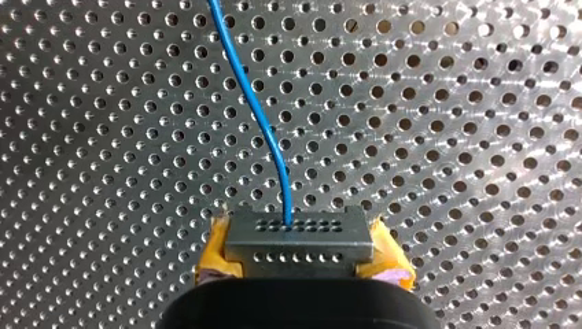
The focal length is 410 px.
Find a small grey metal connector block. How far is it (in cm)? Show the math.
Location: (316, 248)
Edges: (227, 241), (371, 241)
Span in pixels = 371 - 227 = 144 px
Real span ~ 4.1 cm
Distance from the camera = focal length * real span / span in pixels = 410 * 4.1 / 144 = 11.7 cm
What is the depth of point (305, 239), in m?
0.117
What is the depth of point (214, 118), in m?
0.295
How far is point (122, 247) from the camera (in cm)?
34.3
